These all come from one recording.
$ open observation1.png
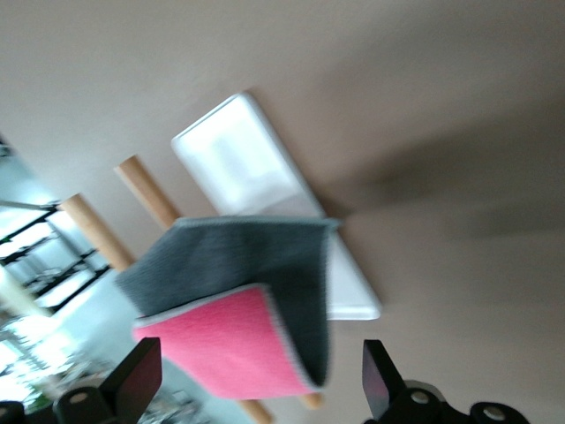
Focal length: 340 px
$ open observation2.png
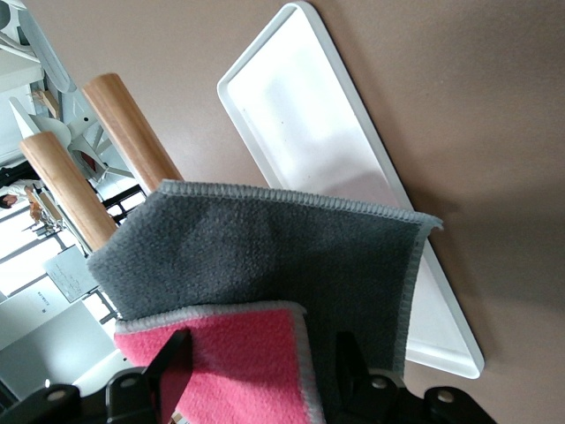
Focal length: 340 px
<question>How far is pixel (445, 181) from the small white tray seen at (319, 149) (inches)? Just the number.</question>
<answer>2.9</answer>
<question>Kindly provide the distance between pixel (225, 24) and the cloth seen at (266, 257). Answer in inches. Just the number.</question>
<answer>6.0</answer>
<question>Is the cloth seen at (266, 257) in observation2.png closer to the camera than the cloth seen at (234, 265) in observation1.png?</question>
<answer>Yes.</answer>
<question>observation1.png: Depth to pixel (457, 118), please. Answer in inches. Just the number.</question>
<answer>7.7</answer>
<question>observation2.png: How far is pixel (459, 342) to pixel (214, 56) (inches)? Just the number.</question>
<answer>9.5</answer>
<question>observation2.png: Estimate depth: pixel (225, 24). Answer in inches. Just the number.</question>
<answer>8.2</answer>
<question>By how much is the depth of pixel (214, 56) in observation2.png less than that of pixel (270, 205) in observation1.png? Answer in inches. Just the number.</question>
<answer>3.1</answer>
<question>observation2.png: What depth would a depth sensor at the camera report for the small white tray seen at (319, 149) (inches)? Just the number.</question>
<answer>8.0</answer>
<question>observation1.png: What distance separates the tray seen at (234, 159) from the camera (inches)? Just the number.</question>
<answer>11.8</answer>
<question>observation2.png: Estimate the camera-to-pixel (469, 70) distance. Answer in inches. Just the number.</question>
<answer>5.0</answer>
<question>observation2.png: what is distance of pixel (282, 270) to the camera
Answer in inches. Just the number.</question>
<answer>5.6</answer>
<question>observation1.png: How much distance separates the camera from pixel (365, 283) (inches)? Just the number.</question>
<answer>12.3</answer>
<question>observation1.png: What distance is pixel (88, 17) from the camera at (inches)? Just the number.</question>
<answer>11.4</answer>
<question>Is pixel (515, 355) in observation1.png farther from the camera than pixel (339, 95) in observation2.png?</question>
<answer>Yes.</answer>
